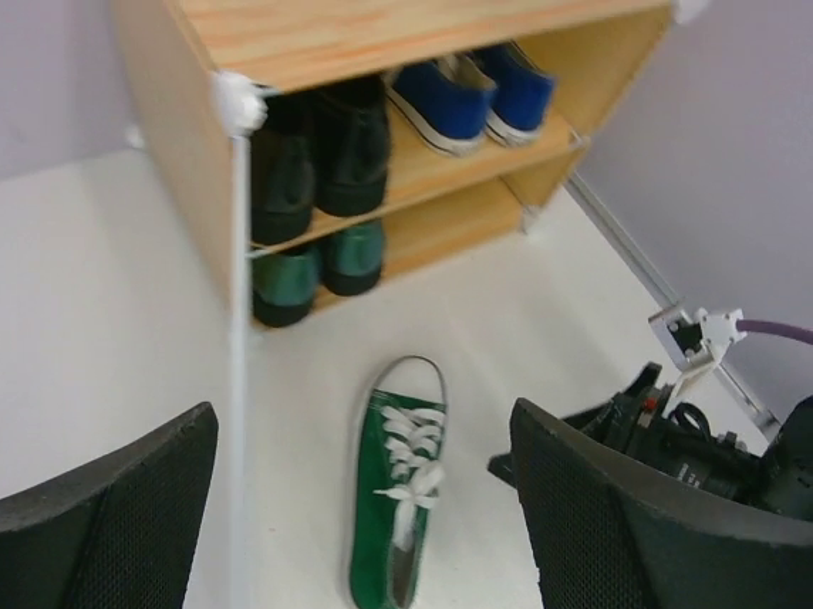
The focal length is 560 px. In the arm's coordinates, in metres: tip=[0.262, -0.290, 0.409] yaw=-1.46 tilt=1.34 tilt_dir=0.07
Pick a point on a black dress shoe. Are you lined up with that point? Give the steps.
Black dress shoe: at (350, 131)
Spot straight below the gripper: (281, 558)
Error right in the picture ≈ 0.022 m
Error up in the picture ≈ 0.288 m
Picture right, in the arm's axes = (cos(yaw), sin(yaw)) = (cos(-1.46), sin(-1.46)) = (0.111, -0.994)
Picture up, in the arm's axes = (-sin(yaw), cos(yaw)) = (0.994, 0.111)
Move = error right * picture right + error up * picture up = 0.022 * (0.111, -0.994) + 0.288 * (0.994, 0.111) = (0.289, 0.010) m
Goal = tip + move = (0.262, -0.290) + (0.289, 0.010) = (0.551, -0.280) m
Length of the move = sqrt(0.289^2 + 0.010^2) = 0.289 m
Lined up (within 0.02 m)? 0.289 >= 0.02, so no
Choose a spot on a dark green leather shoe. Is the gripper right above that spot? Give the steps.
Dark green leather shoe: at (353, 251)
Spot straight below the gripper: (281, 558)
Error right in the picture ≈ 0.051 m
Error up in the picture ≈ 0.289 m
Picture right, in the arm's axes = (cos(yaw), sin(yaw)) = (cos(-1.46), sin(-1.46)) = (0.111, -0.994)
Picture up, in the arm's axes = (-sin(yaw), cos(yaw)) = (0.994, 0.111)
Move = error right * picture right + error up * picture up = 0.051 * (0.111, -0.994) + 0.289 * (0.994, 0.111) = (0.293, -0.019) m
Goal = tip + move = (0.262, -0.290) + (0.293, -0.019) = (0.555, -0.309) m
Length of the move = sqrt(0.293^2 + (-0.019)^2) = 0.294 m
Lined up (within 0.02 m)? 0.294 >= 0.02, so no
